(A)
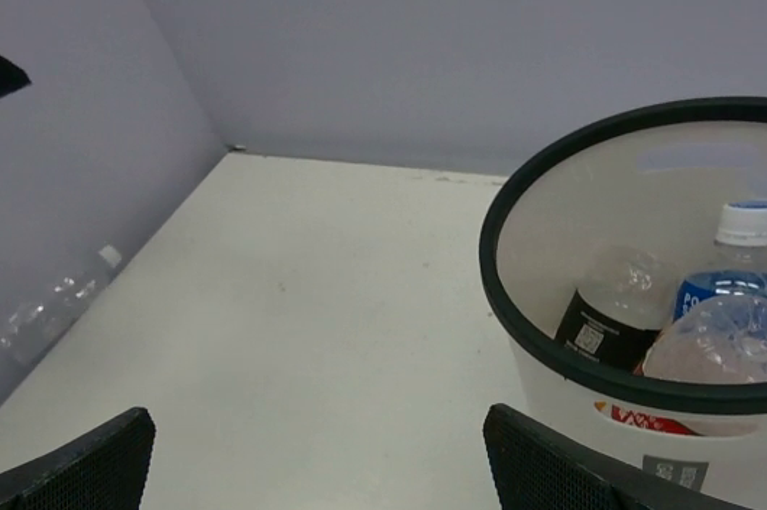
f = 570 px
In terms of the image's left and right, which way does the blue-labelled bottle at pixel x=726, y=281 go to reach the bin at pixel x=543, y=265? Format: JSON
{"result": "left"}
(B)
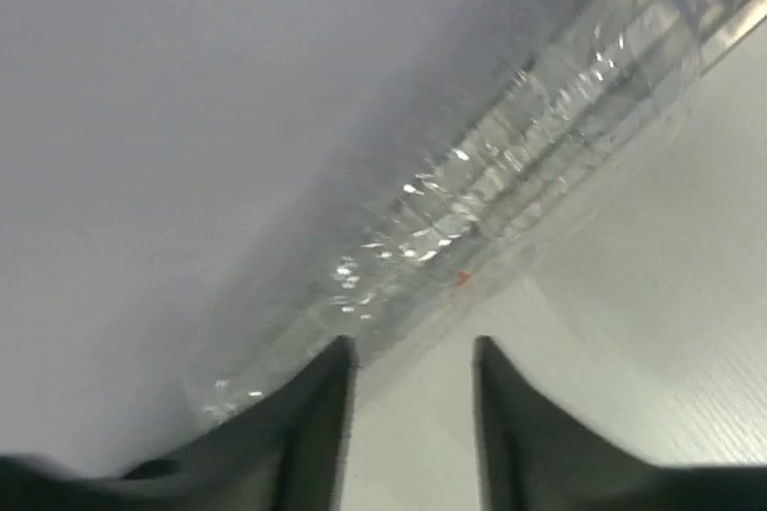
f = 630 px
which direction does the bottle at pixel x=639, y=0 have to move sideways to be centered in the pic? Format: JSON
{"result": "left"}
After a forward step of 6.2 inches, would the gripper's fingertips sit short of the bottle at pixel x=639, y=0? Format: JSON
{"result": false}
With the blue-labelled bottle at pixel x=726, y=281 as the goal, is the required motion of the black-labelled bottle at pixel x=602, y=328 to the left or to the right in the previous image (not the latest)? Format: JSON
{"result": "right"}
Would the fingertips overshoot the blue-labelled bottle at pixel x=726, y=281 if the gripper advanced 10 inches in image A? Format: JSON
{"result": true}
